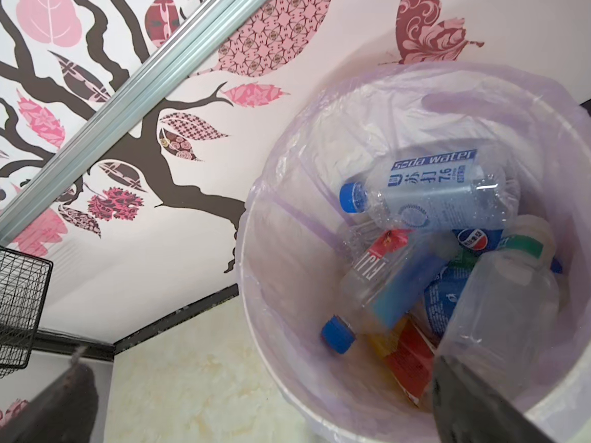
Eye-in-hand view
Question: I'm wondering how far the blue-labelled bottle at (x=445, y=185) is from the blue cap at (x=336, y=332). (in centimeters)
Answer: 16.8

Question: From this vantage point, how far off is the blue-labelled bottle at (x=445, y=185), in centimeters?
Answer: 30.3

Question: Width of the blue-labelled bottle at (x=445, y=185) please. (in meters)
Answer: 0.084

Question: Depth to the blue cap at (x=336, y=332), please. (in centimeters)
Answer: 34.2

